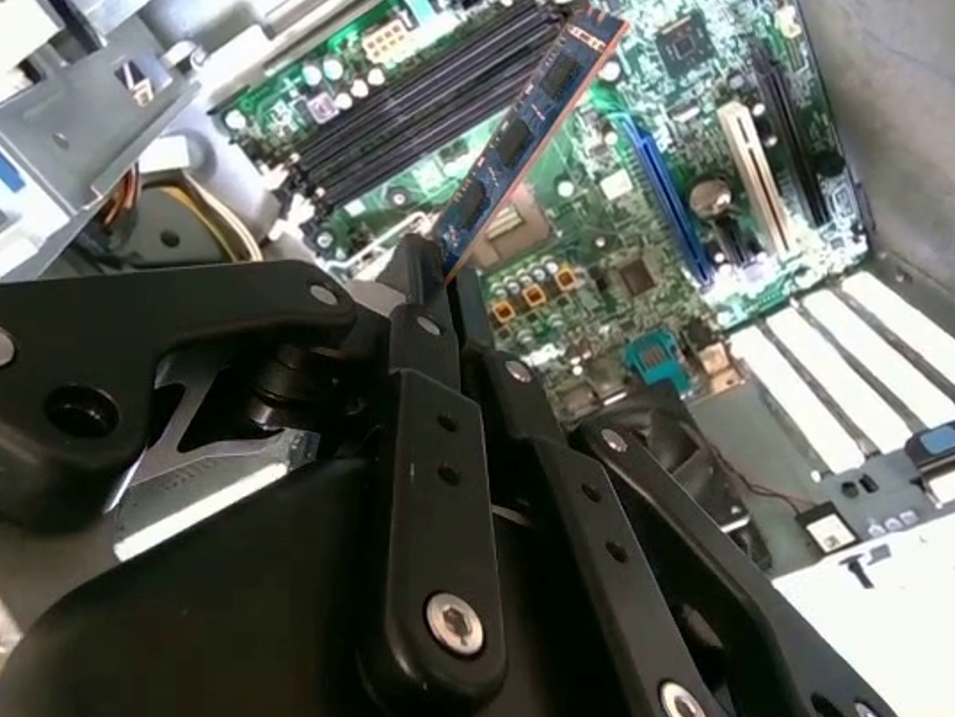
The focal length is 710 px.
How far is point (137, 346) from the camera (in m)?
0.082
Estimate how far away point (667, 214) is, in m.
0.348
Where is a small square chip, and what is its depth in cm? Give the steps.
Position in the image: (685, 47)
Edge pixels: (662, 57), (708, 33)
Apparent size = sqrt((708 - 662)^2 + (57 - 33)^2) = 52 px
Actual size: about 2.2 cm
Depth = focal length * actual size / apparent size = 710 * 2.2 / 52 = 30.0 cm
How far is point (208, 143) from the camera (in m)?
0.342
